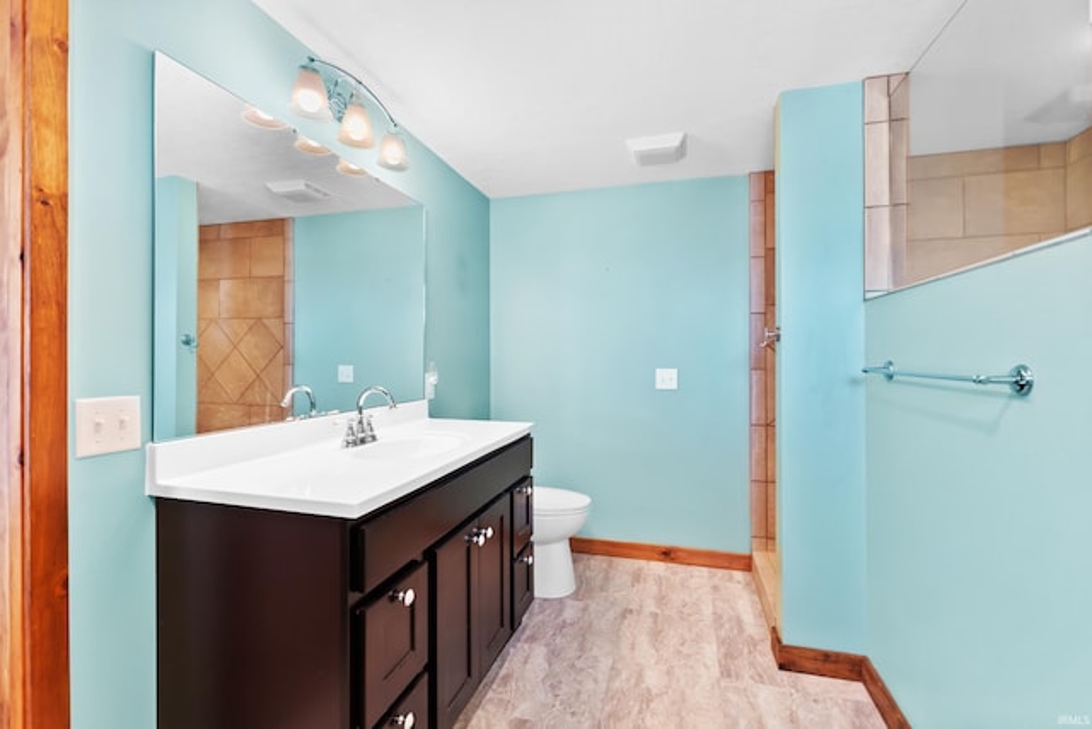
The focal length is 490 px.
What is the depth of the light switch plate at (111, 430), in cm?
105.2
